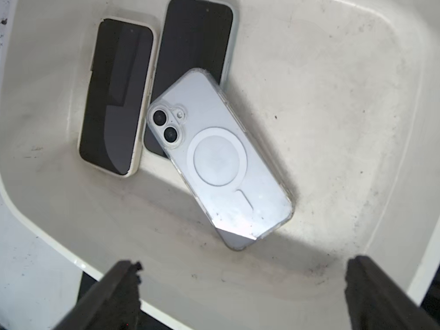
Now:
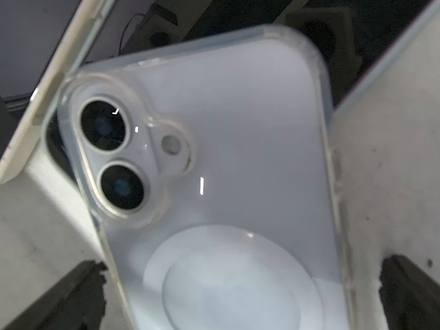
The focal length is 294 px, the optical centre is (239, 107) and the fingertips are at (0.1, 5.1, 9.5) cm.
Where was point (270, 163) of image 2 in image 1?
[212, 109]
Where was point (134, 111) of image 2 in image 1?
[167, 109]
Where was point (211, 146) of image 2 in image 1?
[191, 109]
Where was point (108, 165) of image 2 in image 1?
[164, 128]
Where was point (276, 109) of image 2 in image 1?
[206, 94]
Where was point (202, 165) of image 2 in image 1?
[190, 116]
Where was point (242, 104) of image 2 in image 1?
[198, 96]
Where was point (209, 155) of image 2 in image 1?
[192, 112]
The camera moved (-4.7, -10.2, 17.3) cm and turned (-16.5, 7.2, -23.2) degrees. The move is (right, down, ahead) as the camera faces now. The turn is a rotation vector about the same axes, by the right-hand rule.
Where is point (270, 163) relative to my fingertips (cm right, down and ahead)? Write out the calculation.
In image 1: (212, 109)
Lens distortion: small
With the camera's turn undone = (212, 109) rotated by (16.5, -7.2, 23.2) degrees = (192, 4)
Shift in y = 4 - 163 = -159 px
Pixels from centre = 4 - 107 = -103 px
Depth = (focal length * move down - pixels from centre * move ahead) / shift = (294 * (-10.2) - (-103) * 17.3) / (-159) = (-2998.8 - (-1781.9)) / (-159) = -1216.9 / (-159) = 7.7 cm
Right of the camera = (x - centre x) * depth / focal length = (270 - 239) * 7.7 / 294 = 0.8 cm
Down from the camera = (y - centre y) * depth / focal length = (163 - 107) * 7.7 / 294 = 1.5 cm
From the fingertips = (right, down, depth) - fingertips = (0.8, 1.5, 7.7) - (0.1, 5.1, 9.5) = (0.7, -3.6, -1.8) cm
Would the fingertips close on that exact spot? no
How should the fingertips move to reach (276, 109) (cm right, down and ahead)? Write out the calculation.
In image 1: (206, 94)
Lens distortion: small
With the camera's turn undone = (206, 94) rotated by (16.5, -7.2, 23.2) degrees = (192, -15)
Shift in y = -15 - 109 = -124 px
Pixels from centre = -15 - 107 = -122 px
Depth = (focal length * move down - pixels from centre * move ahead) / shift = (294 * (-10.2) - (-122) * 17.3) / (-124) = (-2998.8 - (-2110.6)) / (-124) = -888.2 / (-124) = 7.2 cm
Right of the camera = (x - centre x) * depth / focal length = (276 - 239) * 7.2 / 294 = 0.9 cm
Down from the camera = (y - centre y) * depth / focal length = (109 - 107) * 7.2 / 294 = 0.0 cm
From the fingertips = (right, down, depth) - fingertips = (0.9, 0.0, 7.2) - (0.1, 5.1, 9.5) = (0.8, -5.1, -2.3) cm
Would the fingertips close on that exact spot? no
